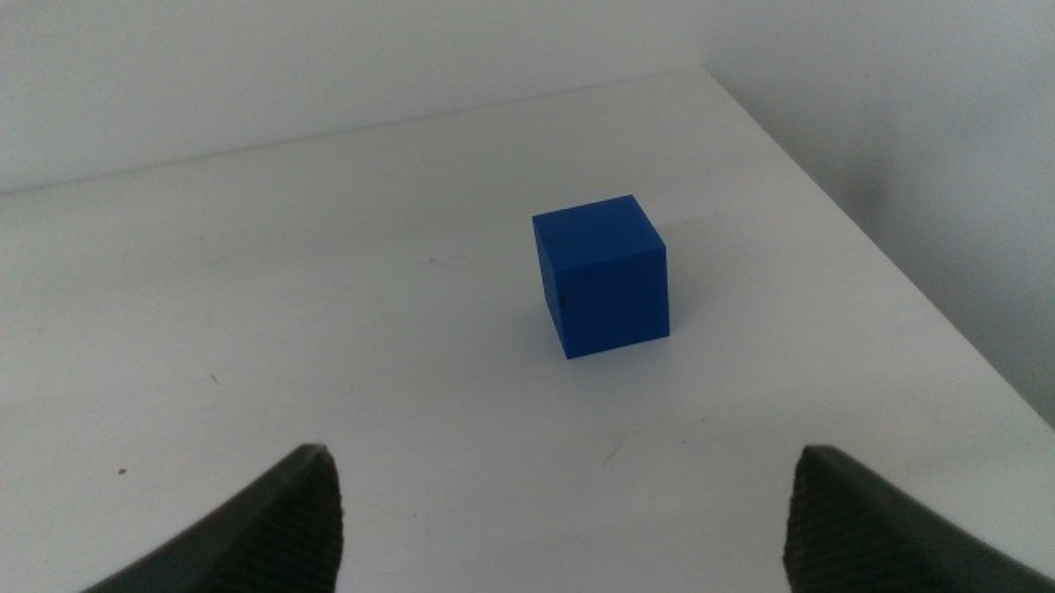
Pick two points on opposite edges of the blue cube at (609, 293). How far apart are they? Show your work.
Physical span ≈ 7.0 cm
Edge pixels: (590, 203), (621, 346)
Span in pixels = sqrt((621 - 590)^2 + (346 - 203)^2) = 146 px
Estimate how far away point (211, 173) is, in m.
0.60
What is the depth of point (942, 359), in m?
0.31
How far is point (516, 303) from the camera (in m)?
0.39
